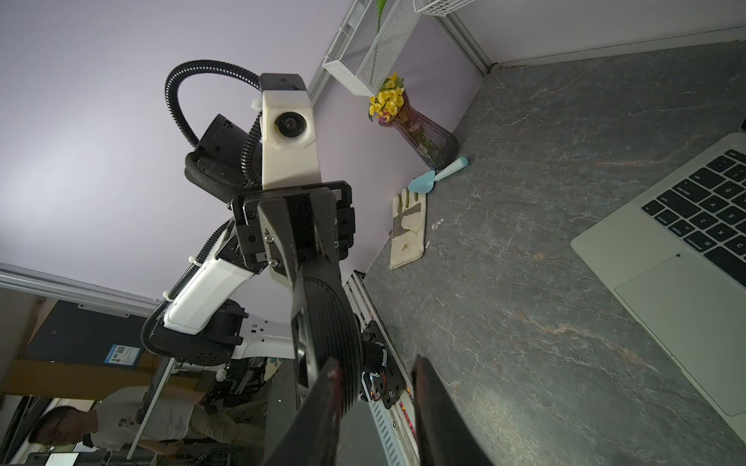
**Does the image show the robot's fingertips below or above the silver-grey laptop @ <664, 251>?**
Below.

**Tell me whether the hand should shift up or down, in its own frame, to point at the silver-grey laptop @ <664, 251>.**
Down.

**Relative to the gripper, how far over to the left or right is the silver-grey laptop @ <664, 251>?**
35.5 cm right.

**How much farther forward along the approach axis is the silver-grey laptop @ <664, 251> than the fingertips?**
Around 21.5 cm.

